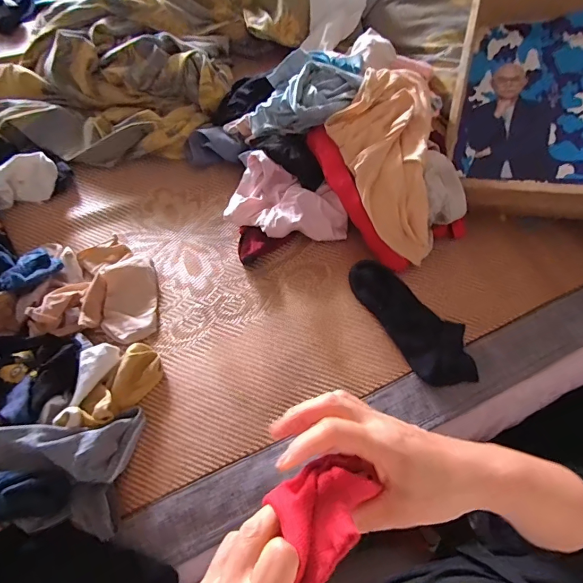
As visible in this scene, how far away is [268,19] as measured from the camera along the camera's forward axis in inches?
31.37

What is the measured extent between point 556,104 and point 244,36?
0.585 metres

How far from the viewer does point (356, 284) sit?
0.557 metres

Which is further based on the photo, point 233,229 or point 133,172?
point 133,172

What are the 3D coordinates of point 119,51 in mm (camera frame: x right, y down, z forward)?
(-298, -416, 706)

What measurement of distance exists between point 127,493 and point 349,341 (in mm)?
316

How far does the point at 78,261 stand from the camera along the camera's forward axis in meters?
0.586

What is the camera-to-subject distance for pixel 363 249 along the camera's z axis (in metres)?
0.602

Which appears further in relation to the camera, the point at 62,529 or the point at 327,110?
the point at 327,110

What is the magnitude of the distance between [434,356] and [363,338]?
0.302 feet

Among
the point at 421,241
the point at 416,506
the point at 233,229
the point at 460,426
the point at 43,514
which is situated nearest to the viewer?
the point at 416,506

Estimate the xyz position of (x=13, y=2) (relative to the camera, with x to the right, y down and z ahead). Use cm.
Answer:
(-61.5, -63.8, 90.2)

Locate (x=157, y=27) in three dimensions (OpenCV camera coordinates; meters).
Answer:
(-0.255, -0.503, 0.778)

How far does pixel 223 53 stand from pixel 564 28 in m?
0.604

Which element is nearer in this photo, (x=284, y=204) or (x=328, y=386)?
(x=328, y=386)

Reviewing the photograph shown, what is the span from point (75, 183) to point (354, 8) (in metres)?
0.649

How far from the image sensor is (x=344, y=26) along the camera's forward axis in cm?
82.9

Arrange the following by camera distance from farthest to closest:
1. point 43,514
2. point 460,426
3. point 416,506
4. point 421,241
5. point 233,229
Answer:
point 233,229
point 421,241
point 460,426
point 43,514
point 416,506

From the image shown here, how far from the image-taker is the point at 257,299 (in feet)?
1.869

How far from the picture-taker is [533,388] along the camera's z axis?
51.9cm

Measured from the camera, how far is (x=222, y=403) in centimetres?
50.7

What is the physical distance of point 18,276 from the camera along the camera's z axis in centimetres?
51.8

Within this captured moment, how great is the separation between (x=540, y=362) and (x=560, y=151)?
34.8 centimetres
